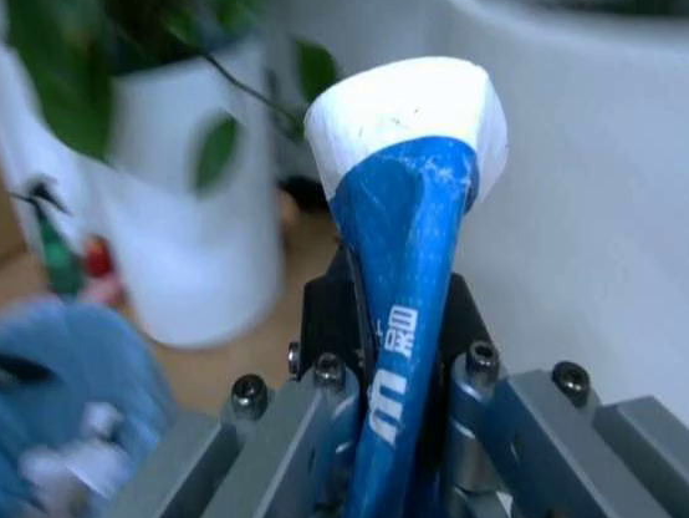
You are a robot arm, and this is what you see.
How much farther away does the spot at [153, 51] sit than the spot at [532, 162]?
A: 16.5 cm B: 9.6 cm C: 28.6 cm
C: 28.6 cm
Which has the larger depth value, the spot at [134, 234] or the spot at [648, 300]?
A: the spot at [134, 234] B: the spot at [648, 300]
A: the spot at [134, 234]
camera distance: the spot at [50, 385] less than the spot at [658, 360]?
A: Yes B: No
B: No
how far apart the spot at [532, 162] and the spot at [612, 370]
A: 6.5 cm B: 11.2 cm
B: 11.2 cm
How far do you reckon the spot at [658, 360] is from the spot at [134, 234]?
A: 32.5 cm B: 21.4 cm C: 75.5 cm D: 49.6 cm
C: 75.5 cm
